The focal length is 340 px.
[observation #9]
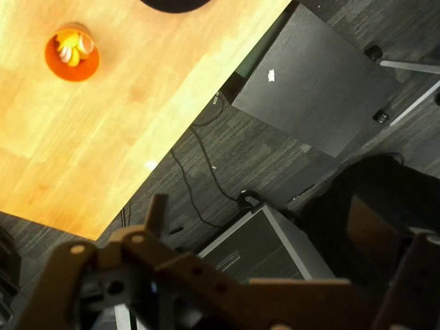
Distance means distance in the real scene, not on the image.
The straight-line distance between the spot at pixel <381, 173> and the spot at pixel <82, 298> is 79.4 inches.
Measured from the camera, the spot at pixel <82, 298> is 3.8 inches away.
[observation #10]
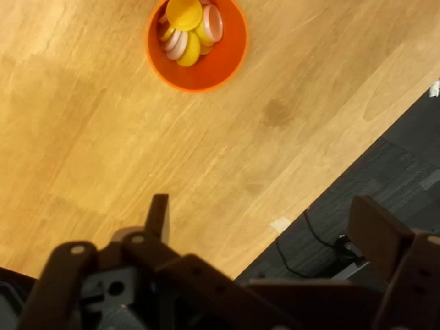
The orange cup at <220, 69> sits 11.0 inches from the camera.
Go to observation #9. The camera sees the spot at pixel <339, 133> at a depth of 47.3 inches.
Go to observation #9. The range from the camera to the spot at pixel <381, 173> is 74.6 inches.
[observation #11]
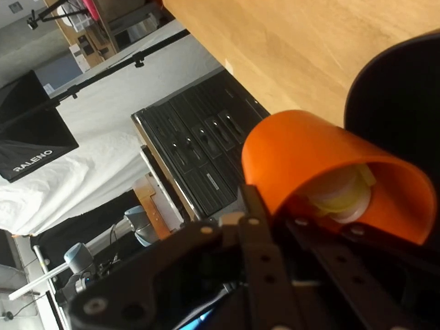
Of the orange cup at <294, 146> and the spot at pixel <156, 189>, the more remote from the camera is the spot at pixel <156, 189>.
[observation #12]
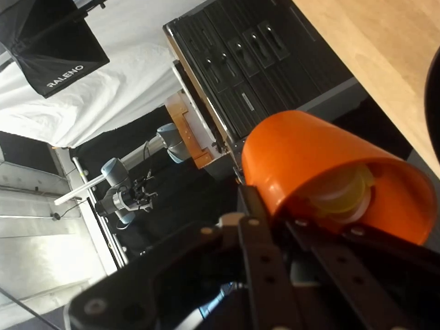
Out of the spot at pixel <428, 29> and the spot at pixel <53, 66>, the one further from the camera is the spot at pixel <53, 66>.
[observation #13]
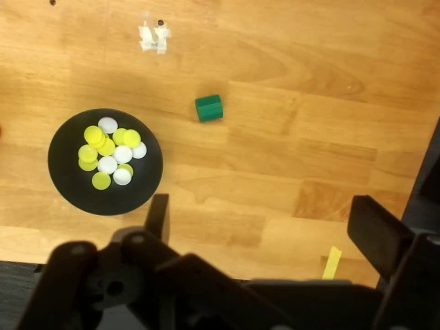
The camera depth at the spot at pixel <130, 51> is 20.3 inches.
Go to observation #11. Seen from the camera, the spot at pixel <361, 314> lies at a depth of 3.1 inches.
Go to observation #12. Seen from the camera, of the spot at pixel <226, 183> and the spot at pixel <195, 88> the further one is the spot at pixel <226, 183>.
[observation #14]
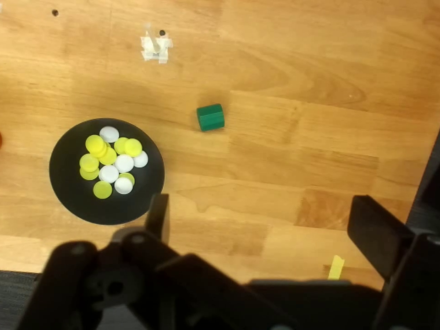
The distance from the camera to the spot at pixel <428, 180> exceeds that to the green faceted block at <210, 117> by 38.7 inches.
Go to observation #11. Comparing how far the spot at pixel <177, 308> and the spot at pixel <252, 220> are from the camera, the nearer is the spot at pixel <177, 308>.
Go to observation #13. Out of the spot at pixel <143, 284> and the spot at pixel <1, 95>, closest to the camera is the spot at pixel <143, 284>.
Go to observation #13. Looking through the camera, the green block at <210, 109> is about 20.7 inches away.
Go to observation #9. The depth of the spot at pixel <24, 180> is 25.7 inches.
